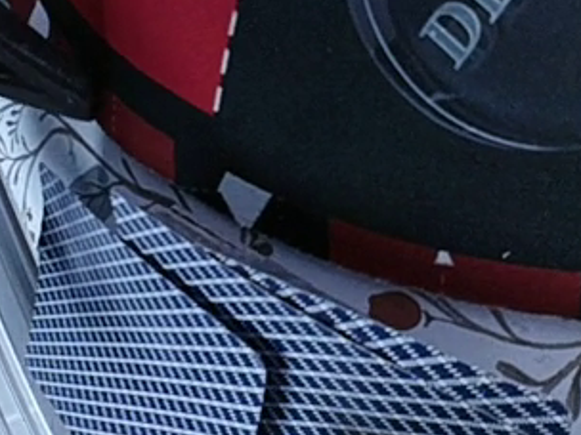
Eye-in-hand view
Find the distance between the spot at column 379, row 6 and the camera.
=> 9 centimetres
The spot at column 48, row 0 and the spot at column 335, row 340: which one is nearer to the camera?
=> The spot at column 335, row 340
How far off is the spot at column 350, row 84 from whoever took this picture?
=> 10 centimetres
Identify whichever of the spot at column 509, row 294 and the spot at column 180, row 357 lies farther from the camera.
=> The spot at column 180, row 357
